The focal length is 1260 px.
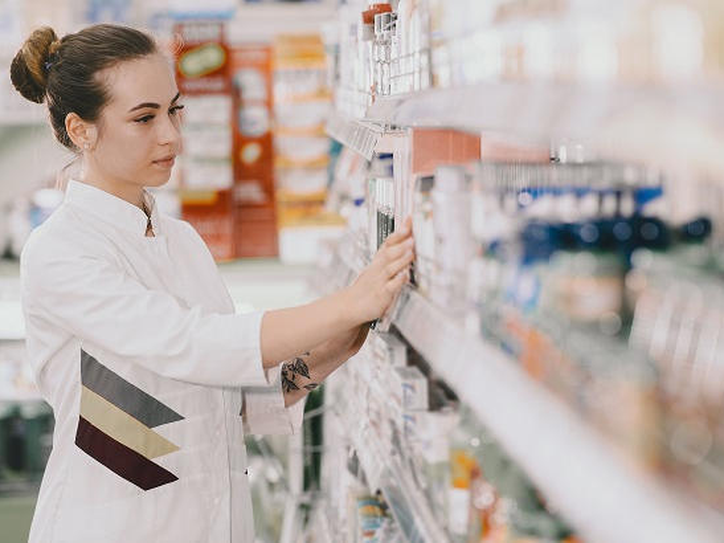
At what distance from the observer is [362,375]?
2904 millimetres

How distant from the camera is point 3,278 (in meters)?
4.98

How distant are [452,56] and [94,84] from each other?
0.90 metres

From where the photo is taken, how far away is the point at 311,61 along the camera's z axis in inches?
194

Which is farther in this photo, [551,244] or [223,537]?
[223,537]

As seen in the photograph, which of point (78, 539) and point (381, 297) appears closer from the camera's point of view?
point (381, 297)

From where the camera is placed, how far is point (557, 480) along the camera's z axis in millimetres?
1054

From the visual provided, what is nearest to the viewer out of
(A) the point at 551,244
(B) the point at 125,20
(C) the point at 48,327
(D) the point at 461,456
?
(A) the point at 551,244

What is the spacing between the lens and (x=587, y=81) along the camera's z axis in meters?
1.06

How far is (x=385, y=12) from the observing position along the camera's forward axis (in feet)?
7.97

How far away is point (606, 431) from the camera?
1.08 m

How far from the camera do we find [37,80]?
2.52 metres

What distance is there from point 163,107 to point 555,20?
1.25 meters

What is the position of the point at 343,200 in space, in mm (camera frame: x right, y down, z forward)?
(-64, -244, 4328)

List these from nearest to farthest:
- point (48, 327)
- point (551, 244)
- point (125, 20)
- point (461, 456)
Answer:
point (551, 244) → point (461, 456) → point (48, 327) → point (125, 20)

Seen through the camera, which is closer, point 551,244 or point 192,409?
point 551,244

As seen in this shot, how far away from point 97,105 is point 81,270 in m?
0.34

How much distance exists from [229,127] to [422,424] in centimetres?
329

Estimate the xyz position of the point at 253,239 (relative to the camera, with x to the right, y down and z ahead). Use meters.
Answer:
(-0.45, -0.14, 5.24)

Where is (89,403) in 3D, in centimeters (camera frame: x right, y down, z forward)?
(-50, 24, 228)

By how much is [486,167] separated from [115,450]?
1.02 metres

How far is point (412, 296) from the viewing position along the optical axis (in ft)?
6.11

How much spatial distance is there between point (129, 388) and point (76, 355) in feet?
0.37
